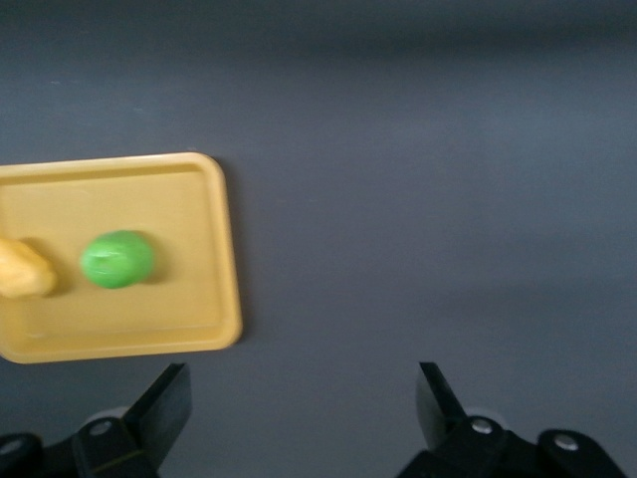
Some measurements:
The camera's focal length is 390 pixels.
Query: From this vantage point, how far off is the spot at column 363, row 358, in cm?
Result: The spot at column 363, row 358 lies at roughly 56.3cm from the camera.
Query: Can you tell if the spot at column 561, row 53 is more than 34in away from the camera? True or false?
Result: False
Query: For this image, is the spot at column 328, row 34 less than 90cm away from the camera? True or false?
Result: True
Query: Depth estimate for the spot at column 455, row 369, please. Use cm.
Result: In this image, the depth of the spot at column 455, row 369 is roughly 57.0cm.
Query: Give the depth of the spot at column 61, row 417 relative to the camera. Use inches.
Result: The camera is separated from the spot at column 61, row 417 by 22.4in.
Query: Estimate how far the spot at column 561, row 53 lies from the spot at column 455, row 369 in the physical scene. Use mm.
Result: The direct distance between the spot at column 455, row 369 and the spot at column 561, row 53 works out to 455mm.
